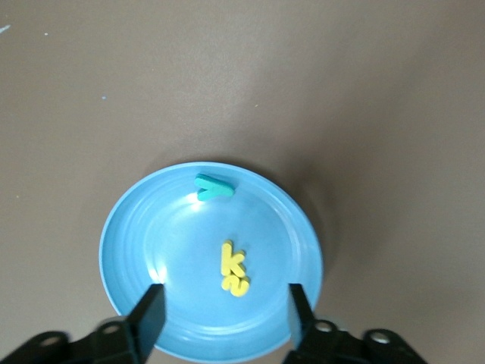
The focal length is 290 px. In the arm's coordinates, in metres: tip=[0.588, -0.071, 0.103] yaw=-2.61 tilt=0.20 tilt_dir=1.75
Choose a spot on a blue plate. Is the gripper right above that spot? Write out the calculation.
Blue plate: pixel (137, 228)
Spot straight below the gripper: (241, 223)
Error right in the image ≈ -0.096 m
Error up in the image ≈ -0.005 m
Image right, in the arm's axes = (cos(yaw), sin(yaw)) = (cos(-2.61), sin(-2.61)) = (-0.862, -0.507)
Image up, in the arm's axes = (-sin(yaw), cos(yaw)) = (0.507, -0.862)
Move = error right × image right + error up × image up = -0.096 × (-0.862, -0.507) + (-0.005) × (0.507, -0.862) = (0.080, 0.053) m
Goal = tip + move = (0.588, -0.071) + (0.080, 0.053) = (0.668, -0.018) m
Distance to move = √(0.080² + 0.053²) = 0.096 m
Lined up (within 0.02 m)? 0.096 ≥ 0.02, so no
